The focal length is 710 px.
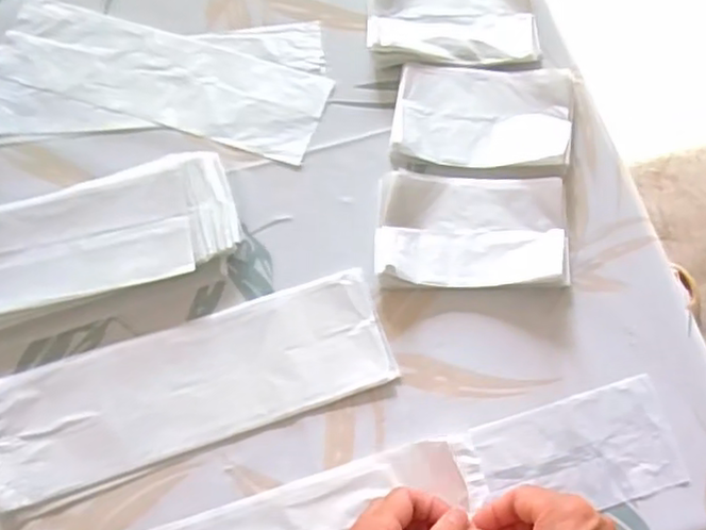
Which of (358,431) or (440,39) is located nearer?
(358,431)

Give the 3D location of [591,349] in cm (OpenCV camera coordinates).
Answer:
(16.1, 5.7, 46.2)

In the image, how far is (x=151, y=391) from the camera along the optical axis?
18.98 inches

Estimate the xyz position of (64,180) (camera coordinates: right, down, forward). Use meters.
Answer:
(-0.201, -0.059, 0.546)

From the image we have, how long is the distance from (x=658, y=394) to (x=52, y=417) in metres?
0.391

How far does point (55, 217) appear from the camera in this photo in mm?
517

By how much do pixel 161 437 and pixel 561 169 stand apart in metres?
0.322

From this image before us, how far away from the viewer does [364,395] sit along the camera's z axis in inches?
18.54

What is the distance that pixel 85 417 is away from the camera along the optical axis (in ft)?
1.587

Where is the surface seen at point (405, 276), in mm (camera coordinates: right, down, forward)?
(36, 8, 475)

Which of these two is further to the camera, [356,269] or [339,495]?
[356,269]

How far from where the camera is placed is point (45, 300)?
1.602ft

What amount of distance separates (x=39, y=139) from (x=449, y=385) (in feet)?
1.109

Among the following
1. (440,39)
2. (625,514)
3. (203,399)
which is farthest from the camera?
(440,39)

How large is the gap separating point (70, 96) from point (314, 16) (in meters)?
0.188

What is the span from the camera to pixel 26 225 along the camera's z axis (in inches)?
20.27

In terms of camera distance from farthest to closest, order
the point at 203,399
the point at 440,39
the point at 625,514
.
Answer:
1. the point at 440,39
2. the point at 203,399
3. the point at 625,514

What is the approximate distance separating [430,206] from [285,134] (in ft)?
0.398

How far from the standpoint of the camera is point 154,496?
18.28 inches

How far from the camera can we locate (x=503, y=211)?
489mm

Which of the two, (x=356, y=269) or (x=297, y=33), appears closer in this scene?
(x=356, y=269)

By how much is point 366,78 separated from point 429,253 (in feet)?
0.500

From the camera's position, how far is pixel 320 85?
0.551 meters
